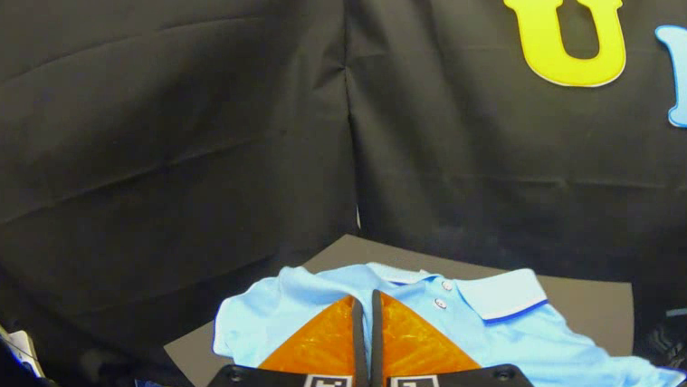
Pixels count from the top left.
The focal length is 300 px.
How far does the camera sit from the spot at pixel (x=440, y=125)? Reply in plain English.
=> Estimated at 75.1 centimeters.
What's the range from the camera to the spot at pixel (x=578, y=106)? Reply in plain English.
=> 52.2 centimeters from the camera.
Estimate how far from the lens the spot at pixel (x=427, y=244) is. Reply in plain English.
=> That's 90.2 centimeters.
the spot at pixel (x=192, y=168) vs the spot at pixel (x=259, y=219), which is further away
Reply in plain English.
=> Looks like the spot at pixel (x=259, y=219).
How distant is the spot at pixel (x=440, y=125) from the spot at pixel (x=603, y=135)? Reply in plain English.
=> Just about 44.7 centimeters.
How distant is the spot at pixel (x=192, y=168) from the spot at pixel (x=578, y=106)? Reply in plain English.
=> 93.7 centimeters
Please tell me the depth of the spot at pixel (x=222, y=208) as seen from the camera. Reply in plain English.
=> That's 68.1 centimeters.
Find the depth of the spot at pixel (x=603, y=135). Reply in plain English.
=> Close to 50.1 centimeters.
